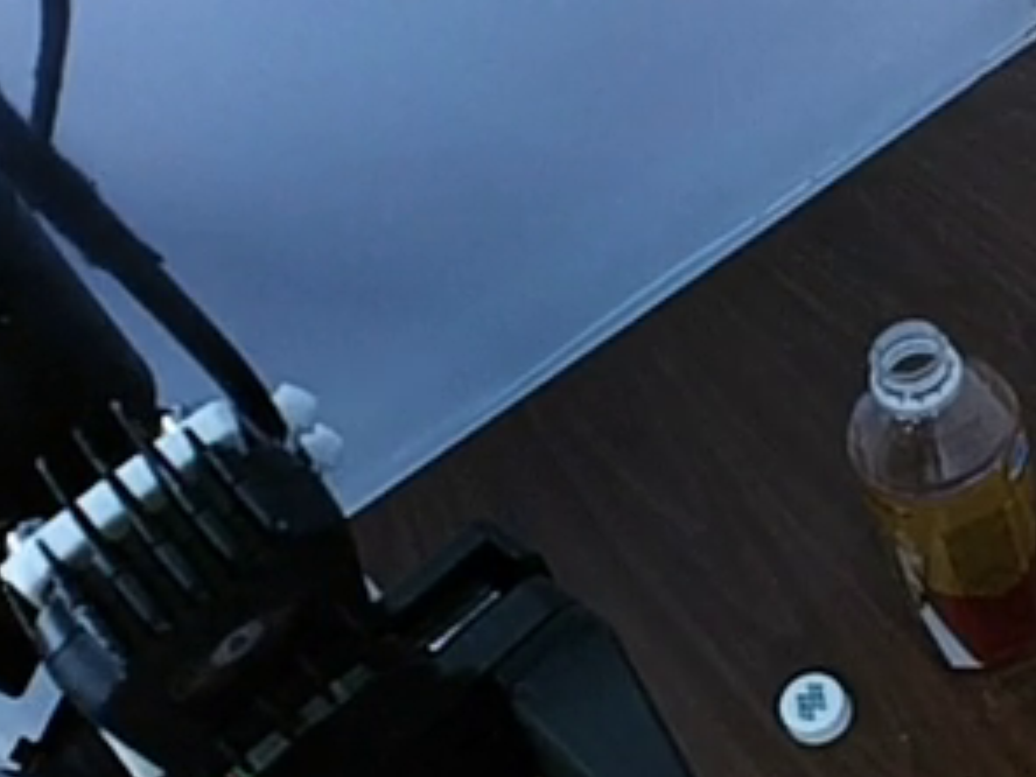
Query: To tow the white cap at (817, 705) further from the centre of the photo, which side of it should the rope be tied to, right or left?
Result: right
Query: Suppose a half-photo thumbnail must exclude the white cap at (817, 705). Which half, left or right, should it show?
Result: left
